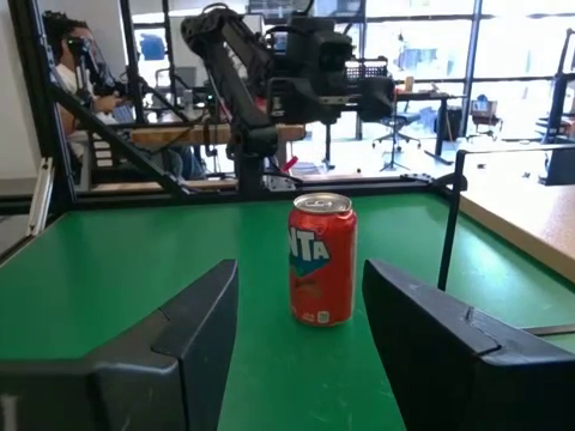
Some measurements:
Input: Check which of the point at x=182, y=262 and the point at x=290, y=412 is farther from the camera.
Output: The point at x=182, y=262.
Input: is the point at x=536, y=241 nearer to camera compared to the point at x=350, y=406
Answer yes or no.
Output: Yes.
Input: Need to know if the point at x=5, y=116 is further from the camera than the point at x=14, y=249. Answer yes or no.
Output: Yes.
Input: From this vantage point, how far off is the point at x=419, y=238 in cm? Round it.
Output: 60 cm.
